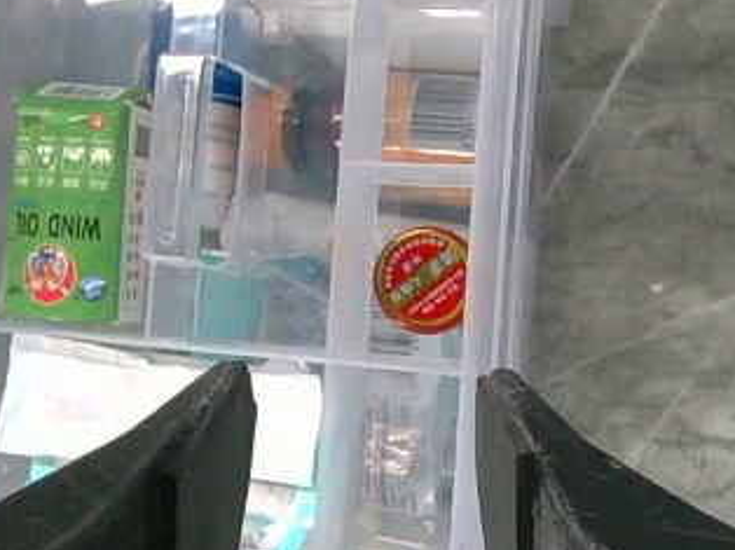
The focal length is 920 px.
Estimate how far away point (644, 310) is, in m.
0.315
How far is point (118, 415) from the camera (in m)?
0.230
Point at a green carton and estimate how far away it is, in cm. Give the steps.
Pixel: (71, 267)
Edges: (71, 321), (87, 86)
Size in pixels = √((87 - 71)² + (321 - 86)²) = 236 px
Real size ≈ 6.0 cm
Depth = focal length × real size / size in pixels = 920 × 6.0 / 236 = 23.4 cm
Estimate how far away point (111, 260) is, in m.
0.229
